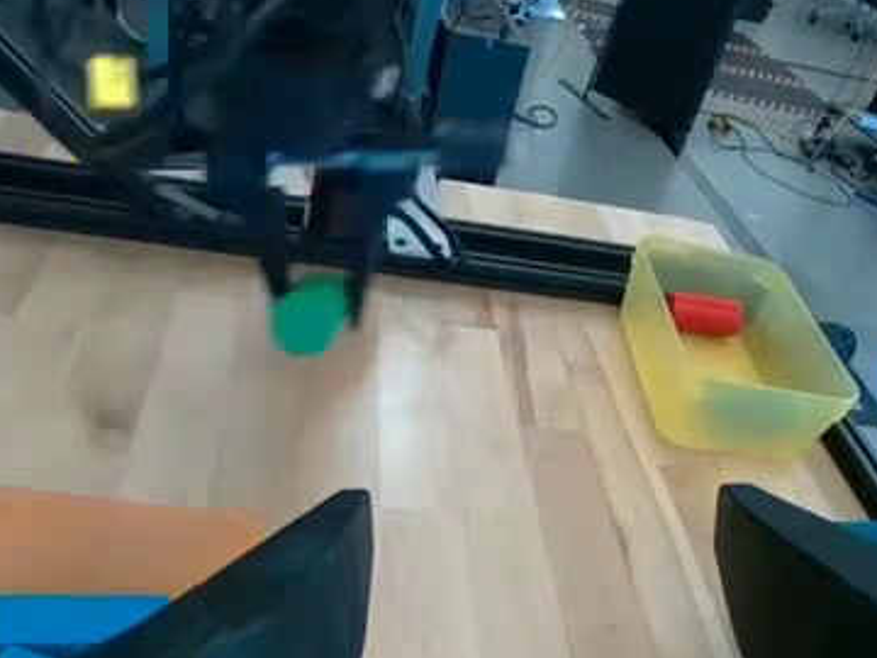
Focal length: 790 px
How much more must the gripper move forward for its fingers to be level with the blue block @ <47, 622>?
=> About 0.181 meters.
How much more forward travel do the fingers need to be level with the yellow bin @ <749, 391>?
=> About 0.384 meters.
What lateral and vertical jog brings the TCP onto the line toward the blue block @ <47, 622>?
=> Left: 0.184 meters, down: 0.151 meters.
In this picture, the yellow bin is left of the gripper or right?
=> Right.
